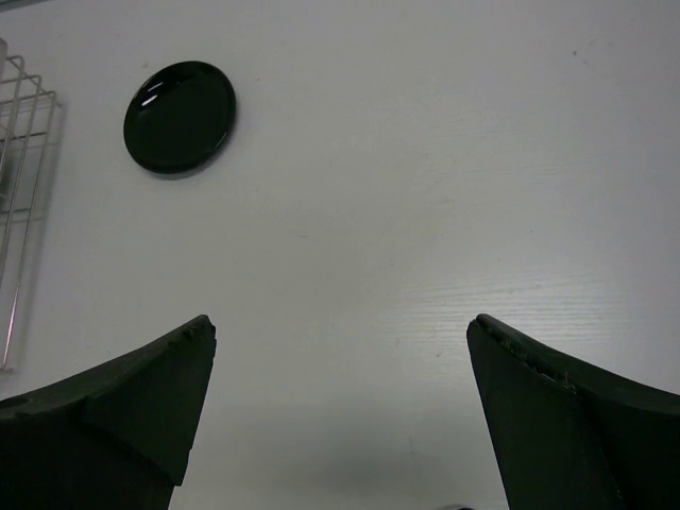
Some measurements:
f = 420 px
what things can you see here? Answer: a dark round plate, a wire rack and gripper fingers
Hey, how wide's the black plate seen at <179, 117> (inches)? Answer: 5.8 inches
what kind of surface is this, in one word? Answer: table
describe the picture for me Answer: a dark round plate sits on a plain white surface near a metal wire rack, with two black gripper fingers reaching in from the bottom.
